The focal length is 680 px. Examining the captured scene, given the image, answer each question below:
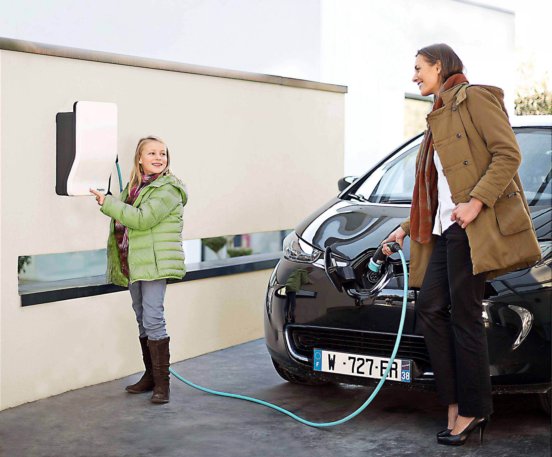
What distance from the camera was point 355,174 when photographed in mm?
7484

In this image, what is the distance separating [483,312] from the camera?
9.91 ft

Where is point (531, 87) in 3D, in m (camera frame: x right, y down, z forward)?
(6.06, -3.36, 16.06)

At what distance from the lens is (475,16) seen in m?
10.6

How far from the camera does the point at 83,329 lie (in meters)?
4.08

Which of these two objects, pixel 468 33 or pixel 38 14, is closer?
pixel 38 14

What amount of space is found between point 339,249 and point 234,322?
190 centimetres

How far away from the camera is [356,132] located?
7.62 meters

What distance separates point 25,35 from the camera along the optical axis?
4219 mm

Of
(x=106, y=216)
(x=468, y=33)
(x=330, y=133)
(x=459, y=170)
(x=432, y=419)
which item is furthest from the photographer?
(x=468, y=33)

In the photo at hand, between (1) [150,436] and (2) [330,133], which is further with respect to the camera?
(2) [330,133]

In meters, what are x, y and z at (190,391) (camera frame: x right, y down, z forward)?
(-0.51, 0.98, 4.06)

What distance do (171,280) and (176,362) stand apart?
0.96 meters

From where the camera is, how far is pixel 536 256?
2.91m

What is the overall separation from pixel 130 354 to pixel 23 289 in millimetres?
875

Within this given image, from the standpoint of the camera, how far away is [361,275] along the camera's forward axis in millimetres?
3316

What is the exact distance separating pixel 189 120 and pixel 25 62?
1273 millimetres

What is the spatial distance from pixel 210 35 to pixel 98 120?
2135 mm

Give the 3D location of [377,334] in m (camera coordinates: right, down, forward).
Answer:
(0.48, 0.50, 3.18)

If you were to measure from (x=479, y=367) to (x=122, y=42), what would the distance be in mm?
3376

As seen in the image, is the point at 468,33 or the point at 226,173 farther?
the point at 468,33

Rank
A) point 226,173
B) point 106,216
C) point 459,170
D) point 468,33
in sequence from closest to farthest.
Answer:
1. point 459,170
2. point 106,216
3. point 226,173
4. point 468,33

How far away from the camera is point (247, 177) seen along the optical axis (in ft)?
17.1
